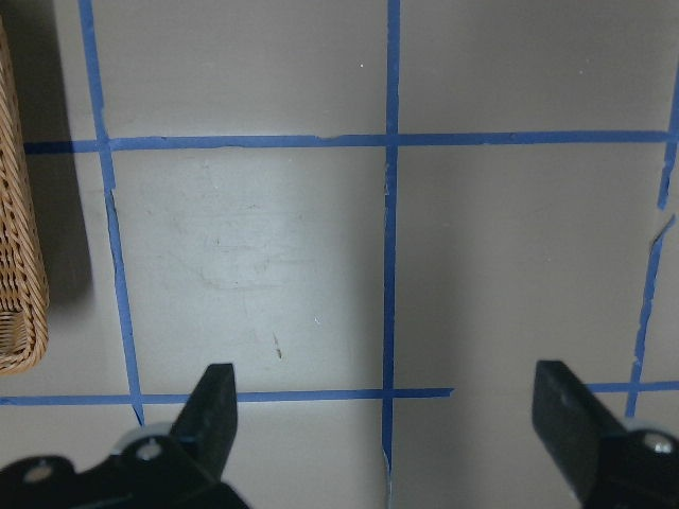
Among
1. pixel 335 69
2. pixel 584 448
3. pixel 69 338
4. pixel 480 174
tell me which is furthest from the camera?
pixel 69 338

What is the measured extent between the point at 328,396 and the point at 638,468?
1.313 feet

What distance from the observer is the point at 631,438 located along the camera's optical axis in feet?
0.335

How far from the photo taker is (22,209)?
360 mm

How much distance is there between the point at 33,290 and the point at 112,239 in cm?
7.6

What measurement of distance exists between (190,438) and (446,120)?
357mm

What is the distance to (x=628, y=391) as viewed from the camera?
48.2 cm

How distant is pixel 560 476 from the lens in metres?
0.505

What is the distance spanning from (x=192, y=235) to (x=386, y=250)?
0.555 feet

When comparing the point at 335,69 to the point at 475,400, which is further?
the point at 475,400

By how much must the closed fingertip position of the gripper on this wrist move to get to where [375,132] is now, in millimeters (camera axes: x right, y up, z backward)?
(11, 139, -252)

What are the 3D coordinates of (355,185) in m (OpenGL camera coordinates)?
(0.007, 0.058, -0.422)

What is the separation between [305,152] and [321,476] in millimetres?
319

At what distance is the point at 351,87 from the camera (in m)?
0.402

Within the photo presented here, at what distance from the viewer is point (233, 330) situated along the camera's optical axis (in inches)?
17.85

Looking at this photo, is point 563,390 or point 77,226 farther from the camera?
point 77,226

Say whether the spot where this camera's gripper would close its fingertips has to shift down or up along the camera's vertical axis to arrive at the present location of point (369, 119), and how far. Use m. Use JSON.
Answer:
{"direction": "up", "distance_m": 0.149}

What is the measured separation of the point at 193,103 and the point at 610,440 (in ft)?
1.255

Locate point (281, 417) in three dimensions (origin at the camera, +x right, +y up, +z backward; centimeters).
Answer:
(-6.4, -15.8, -47.7)

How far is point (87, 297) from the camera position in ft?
1.447

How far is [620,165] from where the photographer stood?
1.393 ft

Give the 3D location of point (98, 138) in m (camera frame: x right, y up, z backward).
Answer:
(-0.205, 0.094, -0.406)

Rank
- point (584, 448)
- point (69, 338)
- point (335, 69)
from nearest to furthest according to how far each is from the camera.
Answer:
point (584, 448) → point (335, 69) → point (69, 338)

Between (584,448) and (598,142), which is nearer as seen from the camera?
(584,448)

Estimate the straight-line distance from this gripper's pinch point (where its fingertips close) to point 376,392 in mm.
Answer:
329

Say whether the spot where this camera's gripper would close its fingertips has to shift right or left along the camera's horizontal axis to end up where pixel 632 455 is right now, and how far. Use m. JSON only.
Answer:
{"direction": "right", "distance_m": 0.043}

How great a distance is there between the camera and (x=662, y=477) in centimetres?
8.8
